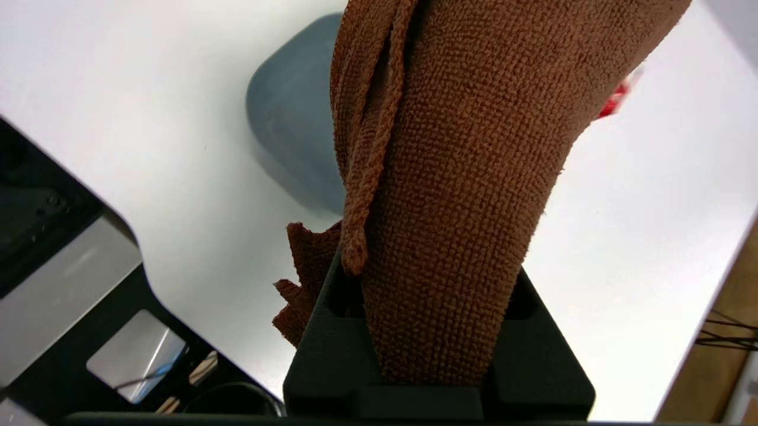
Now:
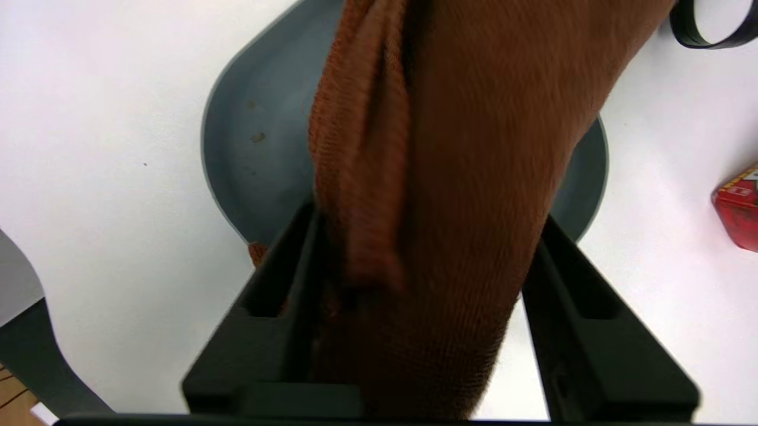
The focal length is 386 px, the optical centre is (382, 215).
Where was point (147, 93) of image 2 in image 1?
[199, 107]
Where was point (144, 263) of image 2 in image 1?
[206, 211]
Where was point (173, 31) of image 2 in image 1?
[211, 73]
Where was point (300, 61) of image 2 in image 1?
[286, 79]
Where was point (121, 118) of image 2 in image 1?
[185, 123]
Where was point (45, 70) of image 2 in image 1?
[137, 102]
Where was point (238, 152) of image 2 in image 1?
[260, 130]
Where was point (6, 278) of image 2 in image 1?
[34, 318]
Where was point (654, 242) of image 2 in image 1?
hidden
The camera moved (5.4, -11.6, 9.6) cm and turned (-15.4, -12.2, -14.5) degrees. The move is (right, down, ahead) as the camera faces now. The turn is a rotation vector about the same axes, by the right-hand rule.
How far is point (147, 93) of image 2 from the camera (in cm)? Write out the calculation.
In image 1: (199, 107)
Lens distortion: small
Without the rotation = (199, 107) rotated by (15.4, 12.2, 14.5) degrees = (322, -41)
Disparity in x = 322 - 147 = 175 px
Pixels from centre = 322 - 382 = -60 px
Depth = (focal length * move right - pixels from centre * move ahead) / disparity = (386 * 5.4 - (-60) * 9.6) / 175 = (2084.4 - (-576)) / 175 = 2660.4 / 175 = 15.2 cm
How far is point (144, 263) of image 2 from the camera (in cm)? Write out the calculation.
In image 1: (206, 211)
Lens distortion: small
Without the rotation = (206, 211) rotated by (15.4, 12.2, 14.5) degrees = (310, 75)
Disparity in y = 75 - 263 = -188 px
Pixels from centre = 75 - 215 = -140 px
Depth = (focal length * move down - pixels from centre * move ahead) / disparity = (386 * (-11.6) - (-140) * 9.6) / (-188) = (-4477.6 - (-1344)) / (-188) = -3133.6 / (-188) = 16.7 cm
